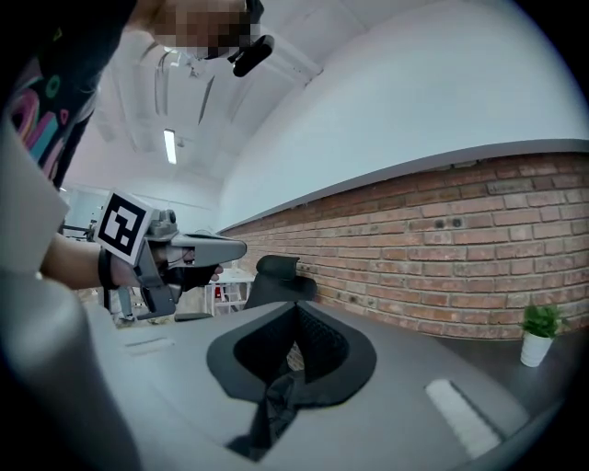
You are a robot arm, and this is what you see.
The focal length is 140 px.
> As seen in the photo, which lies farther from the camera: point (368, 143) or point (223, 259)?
point (368, 143)
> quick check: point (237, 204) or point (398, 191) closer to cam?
point (398, 191)
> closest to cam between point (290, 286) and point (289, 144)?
point (290, 286)
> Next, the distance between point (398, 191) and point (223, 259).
70.0 centimeters
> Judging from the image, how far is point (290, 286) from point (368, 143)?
89.0 centimeters
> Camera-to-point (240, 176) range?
218.9 centimeters
